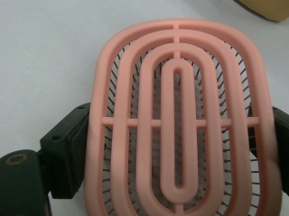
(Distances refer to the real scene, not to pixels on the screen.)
> How far would I have to move to get from point (144, 42) to point (193, 175) in a straight line? Tell me briefly.
Around 0.057 m, point to point.
> How far does the camera sit from point (193, 175)? Answer in a sentence.
Its depth is about 0.067 m.
> Point (44, 51) — depth? Answer in a sentence.
Point (44, 51) sits about 0.123 m away.
> Where along the depth axis is point (236, 65), counting from the camera? Tell me briefly.
About 0.074 m.
